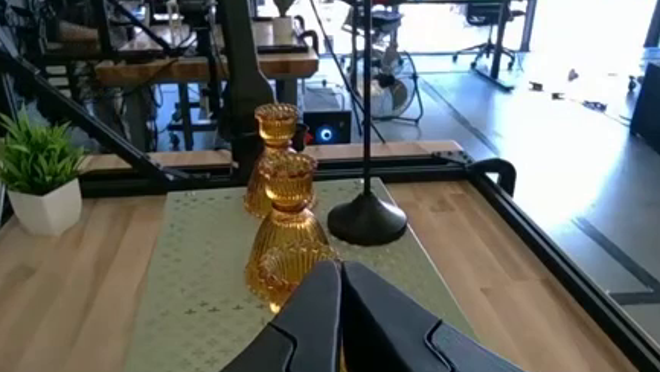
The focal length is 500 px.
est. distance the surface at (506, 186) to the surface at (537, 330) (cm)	36
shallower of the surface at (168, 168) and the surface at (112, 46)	surface at (168, 168)
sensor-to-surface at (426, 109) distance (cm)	418
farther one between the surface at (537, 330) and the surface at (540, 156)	surface at (540, 156)
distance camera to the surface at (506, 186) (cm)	83
